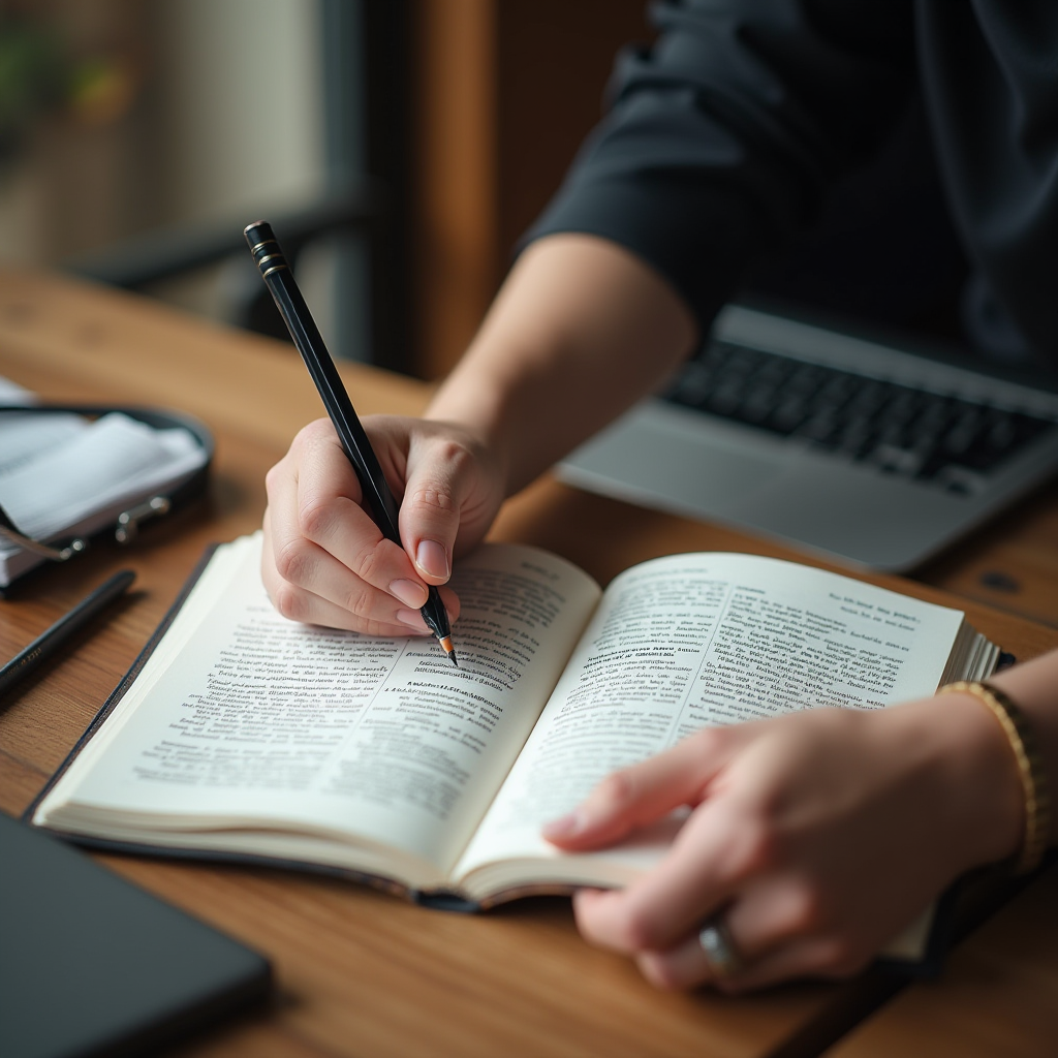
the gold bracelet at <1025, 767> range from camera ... 49.5 centimeters
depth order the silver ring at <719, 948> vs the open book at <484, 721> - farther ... the open book
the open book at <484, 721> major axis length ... 30.1 centimeters
